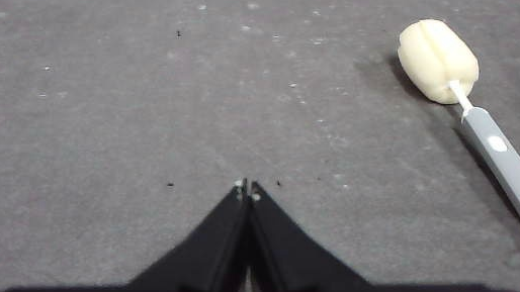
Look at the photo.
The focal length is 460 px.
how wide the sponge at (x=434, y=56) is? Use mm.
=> approximately 52mm
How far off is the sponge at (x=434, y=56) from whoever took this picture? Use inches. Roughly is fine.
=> approximately 15in
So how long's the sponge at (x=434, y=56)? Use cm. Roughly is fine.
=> approximately 8cm
